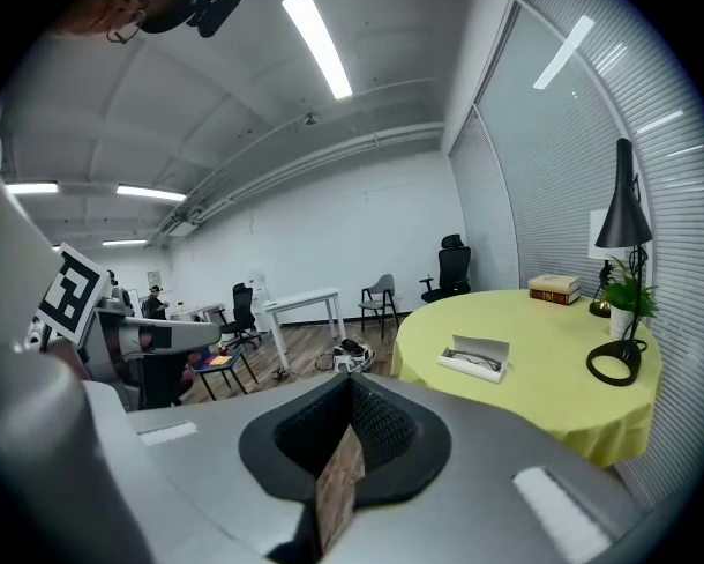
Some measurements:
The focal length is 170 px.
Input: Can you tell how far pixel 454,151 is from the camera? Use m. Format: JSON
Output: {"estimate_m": 1.90}
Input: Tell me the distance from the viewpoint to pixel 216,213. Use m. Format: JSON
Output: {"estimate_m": 3.31}
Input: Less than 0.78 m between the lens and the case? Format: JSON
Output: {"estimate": true}
